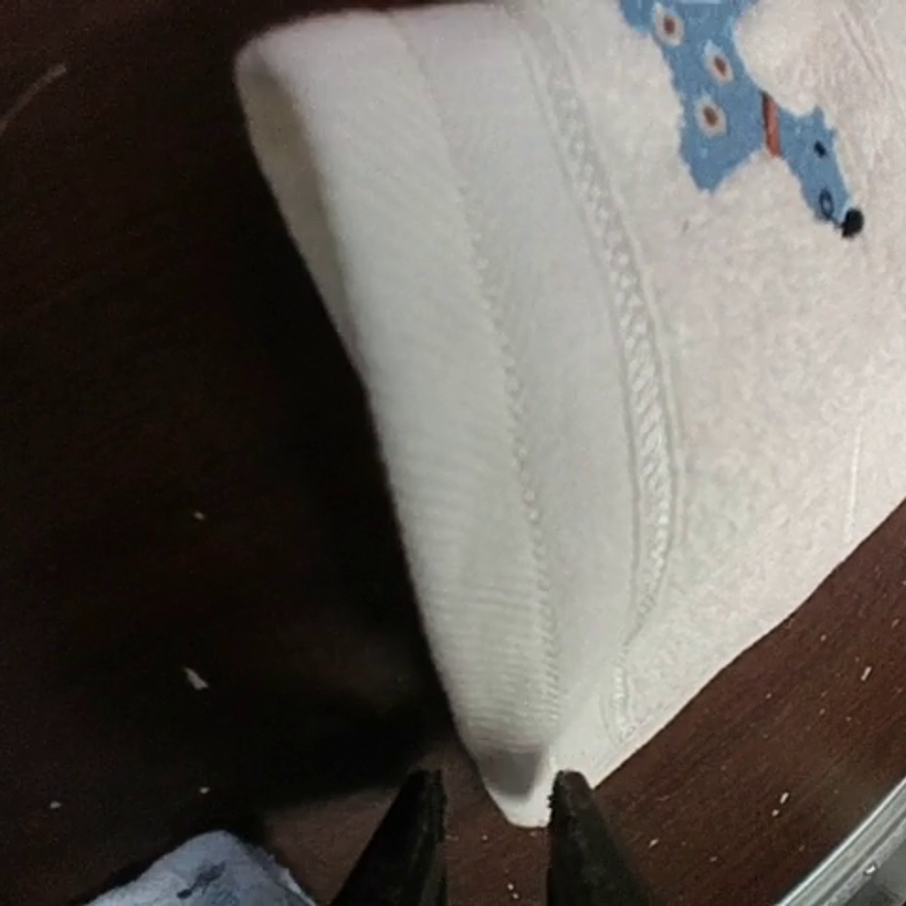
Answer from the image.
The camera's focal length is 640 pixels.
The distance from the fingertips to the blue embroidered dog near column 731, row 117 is 0.116 m.
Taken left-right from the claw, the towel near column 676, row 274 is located 0.027 m right.
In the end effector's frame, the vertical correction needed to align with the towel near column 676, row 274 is 0.077 m up.
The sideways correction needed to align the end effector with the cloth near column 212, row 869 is 0.045 m left.
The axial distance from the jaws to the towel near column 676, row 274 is 0.032 m.
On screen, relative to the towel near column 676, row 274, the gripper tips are lower.
